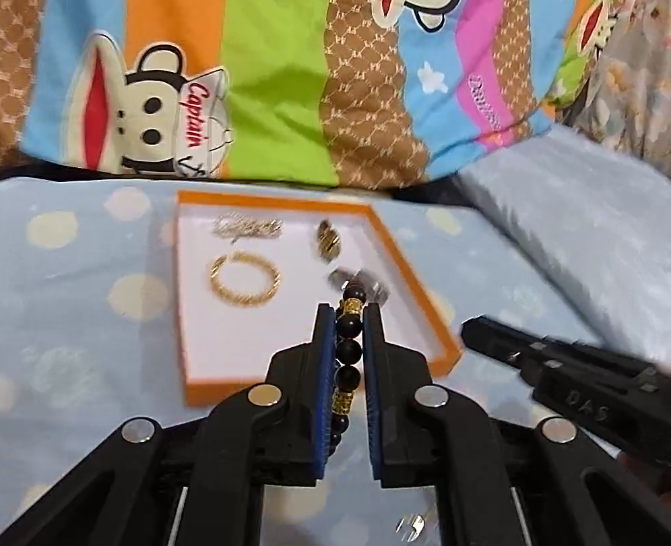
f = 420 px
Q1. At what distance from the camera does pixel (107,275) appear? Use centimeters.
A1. Close to 30.4 cm.

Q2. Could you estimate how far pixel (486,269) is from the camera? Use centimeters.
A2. Close to 47.0 cm.

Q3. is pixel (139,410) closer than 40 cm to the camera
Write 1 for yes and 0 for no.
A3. 1

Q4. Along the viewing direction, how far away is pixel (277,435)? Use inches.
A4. Depth: 3.0 in.

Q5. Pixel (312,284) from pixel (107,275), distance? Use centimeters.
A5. It comes to 18.0 cm.

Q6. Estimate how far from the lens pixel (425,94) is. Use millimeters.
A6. The camera is 613 mm from pixel (425,94).

